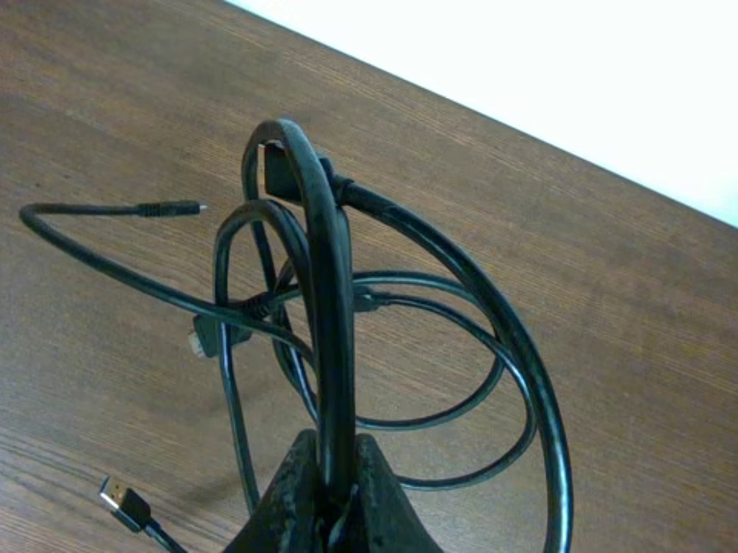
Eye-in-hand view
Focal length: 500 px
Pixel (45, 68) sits 387 millimeters from the camera.
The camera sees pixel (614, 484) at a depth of 415 millimeters.
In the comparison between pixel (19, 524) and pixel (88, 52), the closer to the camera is pixel (19, 524).
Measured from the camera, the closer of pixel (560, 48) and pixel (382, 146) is pixel (560, 48).
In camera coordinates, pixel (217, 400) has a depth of 372 millimeters.
